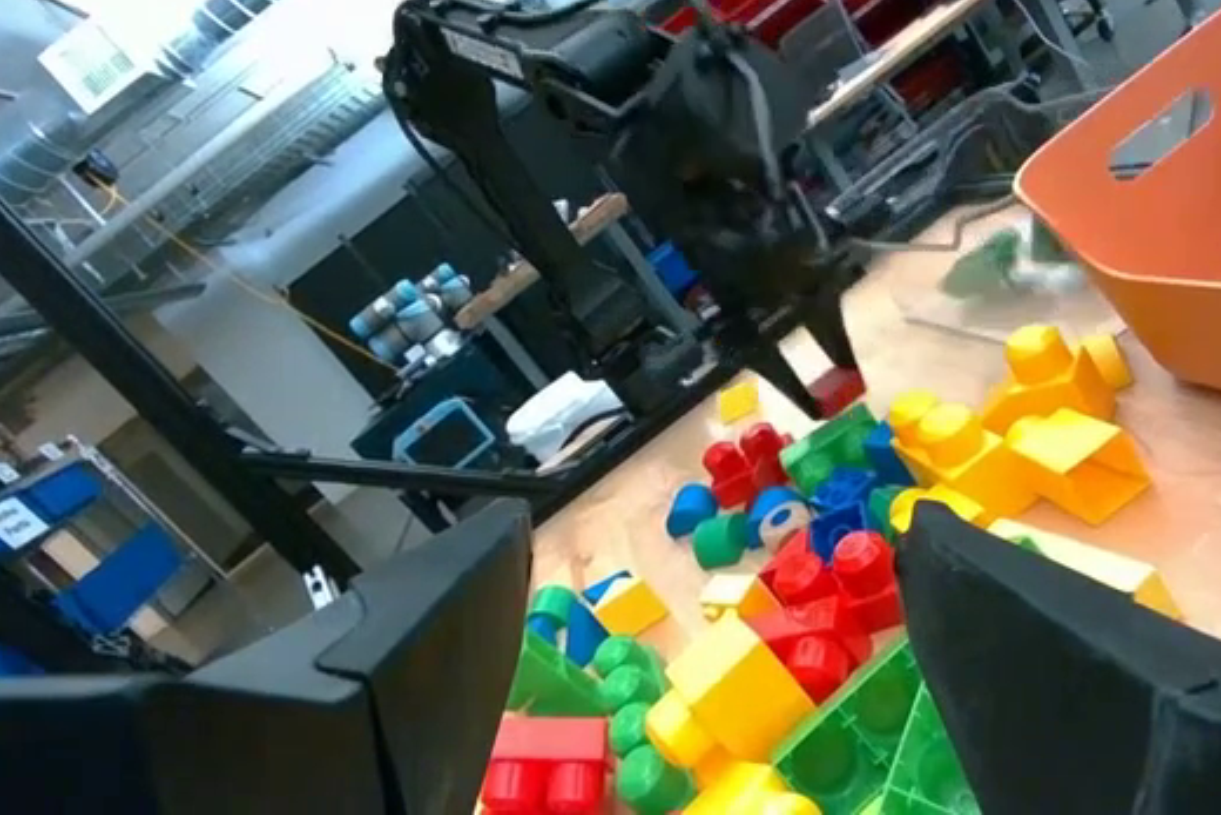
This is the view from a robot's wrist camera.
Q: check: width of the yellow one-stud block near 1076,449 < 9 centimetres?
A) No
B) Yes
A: B) Yes
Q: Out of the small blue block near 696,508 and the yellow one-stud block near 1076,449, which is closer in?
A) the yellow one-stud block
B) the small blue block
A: A) the yellow one-stud block
